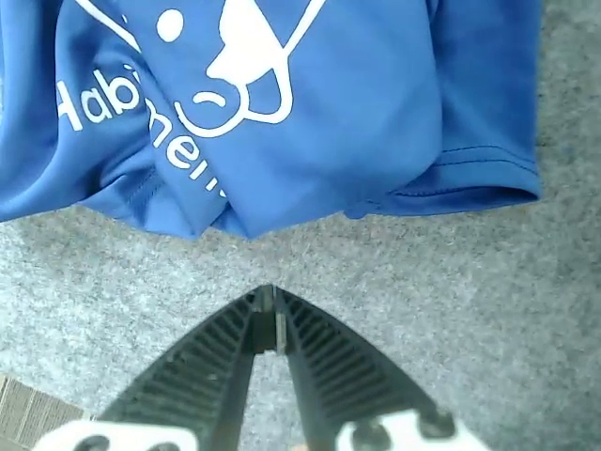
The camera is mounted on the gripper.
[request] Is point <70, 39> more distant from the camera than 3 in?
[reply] Yes.
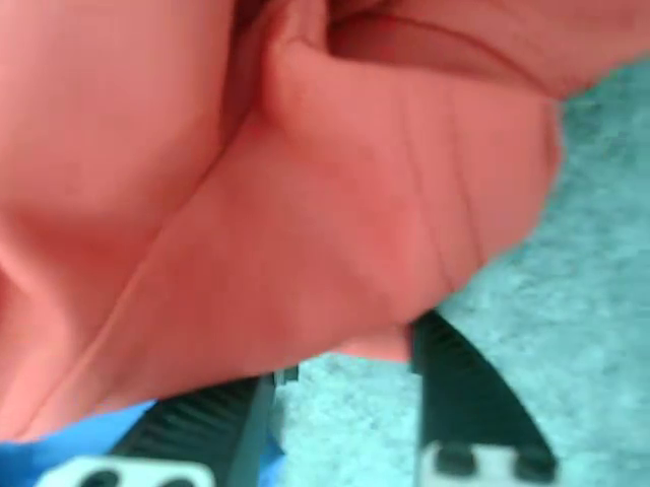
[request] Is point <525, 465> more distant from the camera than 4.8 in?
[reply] No.
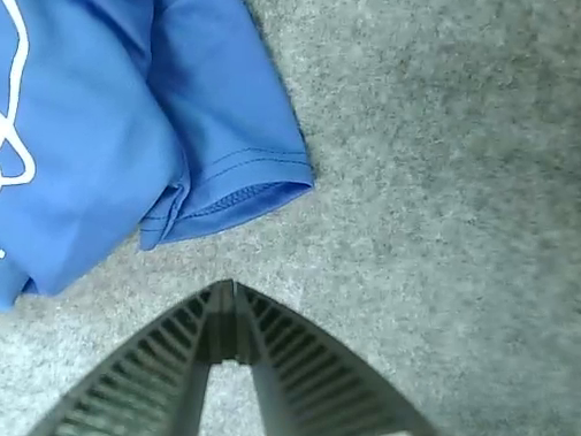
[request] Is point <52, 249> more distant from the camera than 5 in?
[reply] Yes.
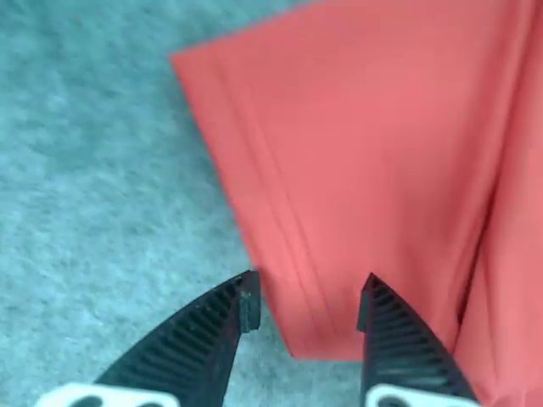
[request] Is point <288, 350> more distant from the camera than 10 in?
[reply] No.
